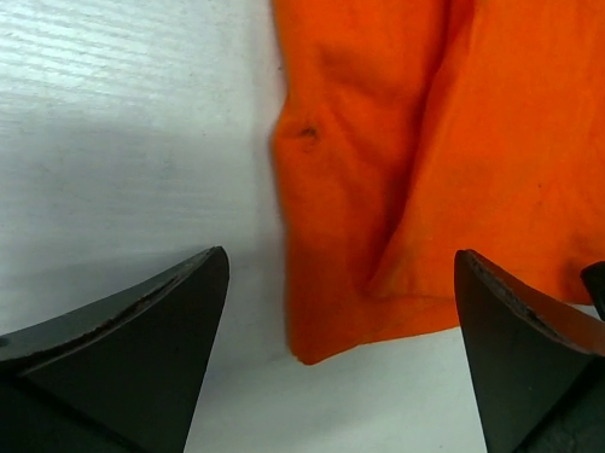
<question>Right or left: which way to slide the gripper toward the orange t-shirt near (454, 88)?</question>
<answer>right</answer>
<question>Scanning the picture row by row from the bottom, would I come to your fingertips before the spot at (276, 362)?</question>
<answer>no</answer>
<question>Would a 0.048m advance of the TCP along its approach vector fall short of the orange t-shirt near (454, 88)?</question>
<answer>yes</answer>
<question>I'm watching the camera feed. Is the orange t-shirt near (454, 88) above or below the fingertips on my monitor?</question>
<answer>above</answer>
